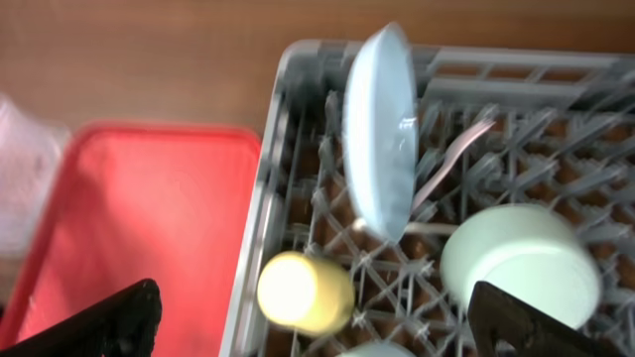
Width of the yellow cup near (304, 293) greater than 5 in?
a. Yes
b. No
b. No
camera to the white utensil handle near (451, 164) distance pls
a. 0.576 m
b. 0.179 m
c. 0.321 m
c. 0.321 m
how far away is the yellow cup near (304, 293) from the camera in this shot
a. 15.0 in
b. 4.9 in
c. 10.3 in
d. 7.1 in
c. 10.3 in
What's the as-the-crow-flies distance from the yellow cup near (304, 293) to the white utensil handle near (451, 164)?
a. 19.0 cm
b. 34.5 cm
a. 19.0 cm
